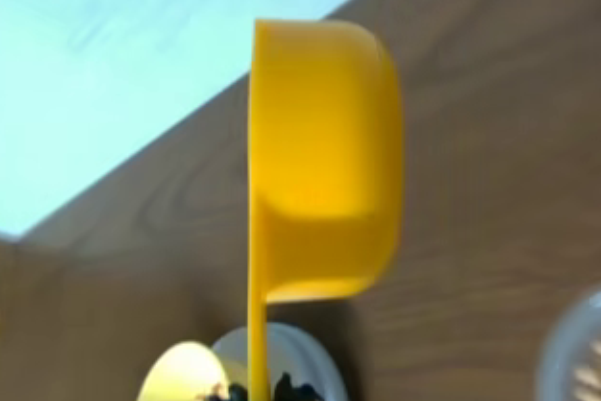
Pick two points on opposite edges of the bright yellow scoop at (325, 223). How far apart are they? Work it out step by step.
Actual size ≈ 2.6 cm
Edges: (250, 223), (398, 223)
Size in the image = 398 - 250 = 148 px
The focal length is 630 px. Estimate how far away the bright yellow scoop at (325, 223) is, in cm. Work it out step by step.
Distance from the camera = focal length × actual size / size in the image = 630 × 2.6 / 148 = 11.1 cm
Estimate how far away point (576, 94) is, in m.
0.317
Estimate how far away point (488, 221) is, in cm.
33.8
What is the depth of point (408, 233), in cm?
38.2
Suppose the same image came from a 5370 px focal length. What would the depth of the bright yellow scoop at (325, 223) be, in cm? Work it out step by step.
Distance from the camera = focal length × actual size / size in the image = 5370 × 2.6 / 148 = 94.3 cm
